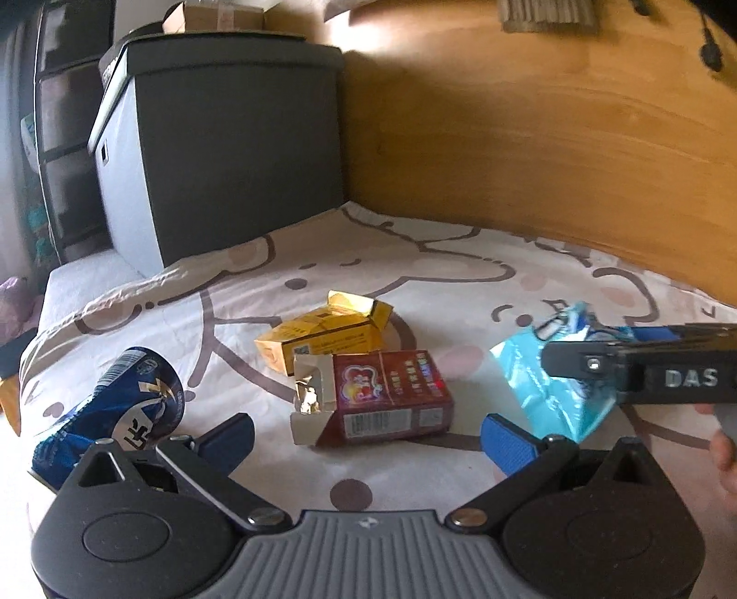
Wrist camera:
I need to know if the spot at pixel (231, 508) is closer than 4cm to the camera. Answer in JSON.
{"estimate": false}
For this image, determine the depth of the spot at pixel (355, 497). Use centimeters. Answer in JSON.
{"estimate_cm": 15.4}
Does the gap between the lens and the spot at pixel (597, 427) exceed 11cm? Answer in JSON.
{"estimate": true}
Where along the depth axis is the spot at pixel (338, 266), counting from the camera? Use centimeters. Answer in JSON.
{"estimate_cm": 41.1}
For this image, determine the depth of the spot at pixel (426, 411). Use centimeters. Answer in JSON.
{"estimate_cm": 17.6}
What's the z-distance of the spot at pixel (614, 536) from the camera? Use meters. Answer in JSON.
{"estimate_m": 0.044}
